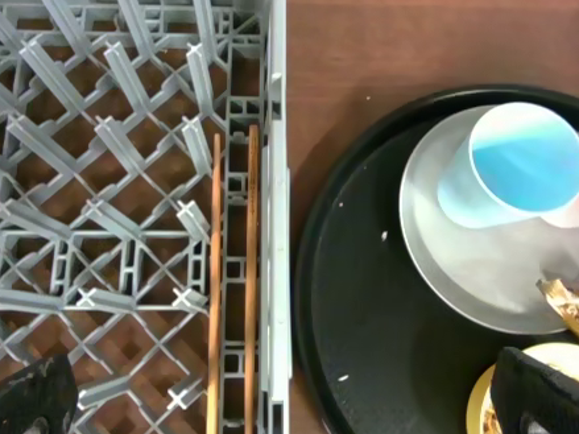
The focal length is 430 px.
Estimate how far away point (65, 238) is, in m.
0.32
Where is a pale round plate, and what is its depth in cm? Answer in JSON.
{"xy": [480, 267], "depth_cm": 34.3}
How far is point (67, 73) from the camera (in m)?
0.36
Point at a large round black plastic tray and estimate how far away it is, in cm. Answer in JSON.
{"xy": [396, 355], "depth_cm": 32.4}
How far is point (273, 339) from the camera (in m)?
0.23
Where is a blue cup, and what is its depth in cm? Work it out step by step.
Location: (516, 173)
Opposite edges: (496, 107), (521, 219)
Span in the image = √((521 − 496)² + (219 − 107)²) = 115 px
Actual span ≈ 7.5 cm
Depth = focal length × actual span ÷ span in the image = 430 × 7.5 ÷ 115 = 28.0 cm
